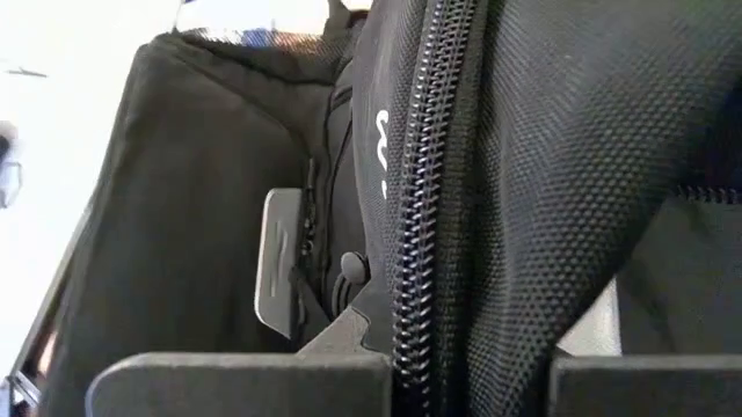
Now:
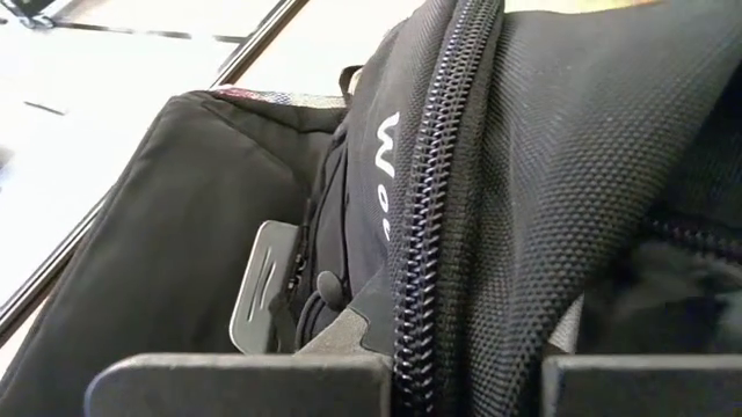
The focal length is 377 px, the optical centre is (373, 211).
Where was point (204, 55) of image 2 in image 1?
out of view
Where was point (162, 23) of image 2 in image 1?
out of view
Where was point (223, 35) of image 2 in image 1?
out of view
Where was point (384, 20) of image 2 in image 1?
out of view
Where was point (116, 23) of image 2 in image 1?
out of view
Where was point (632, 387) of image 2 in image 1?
on the gripper
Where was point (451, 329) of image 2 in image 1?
on the gripper
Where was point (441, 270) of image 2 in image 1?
moved
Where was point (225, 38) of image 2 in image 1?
out of view
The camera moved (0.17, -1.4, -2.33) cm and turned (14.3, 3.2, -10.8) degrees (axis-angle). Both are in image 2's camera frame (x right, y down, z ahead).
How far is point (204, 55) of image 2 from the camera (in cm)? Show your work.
Match in image 1: out of view, so can't triangulate
Estimated depth ≈ 241.2 cm
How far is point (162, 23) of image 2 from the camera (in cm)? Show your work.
Match in image 1: out of view, so can't triangulate
Estimated depth ≈ 284.7 cm
